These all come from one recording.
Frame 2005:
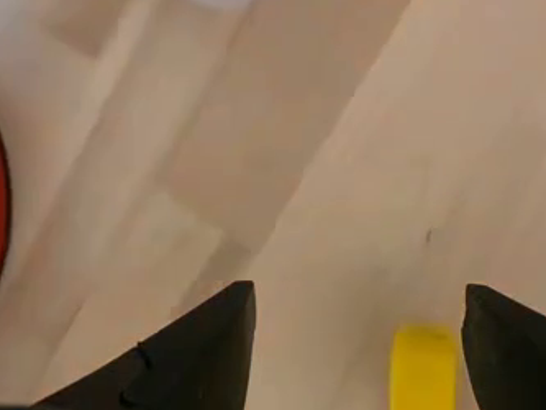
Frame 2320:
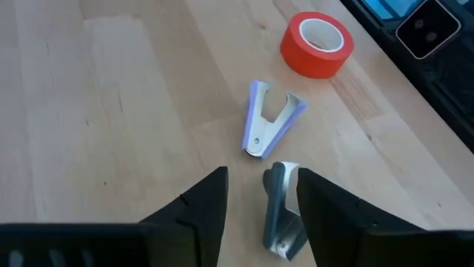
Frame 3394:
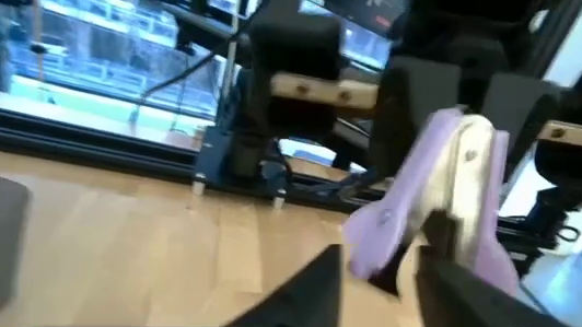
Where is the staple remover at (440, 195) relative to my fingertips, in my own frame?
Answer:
Move 19 mm right, 20 mm up and 5 mm forward.
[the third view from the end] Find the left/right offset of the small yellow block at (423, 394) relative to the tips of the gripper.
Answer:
24 mm right or so.
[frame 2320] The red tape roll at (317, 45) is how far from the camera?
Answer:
I'd estimate 224 mm.
